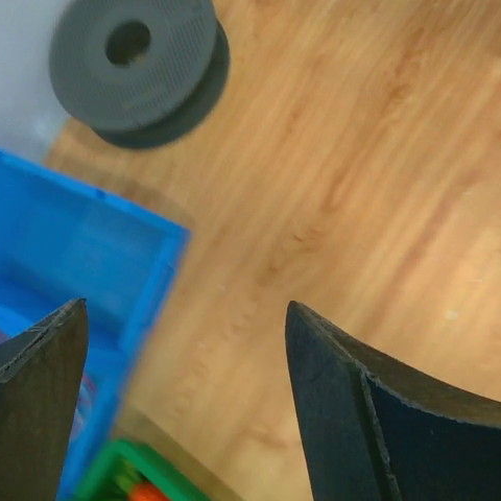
The dark grey spool within 76 cm of the fingers' ends? Write 1 for yes and 0 for no.

1

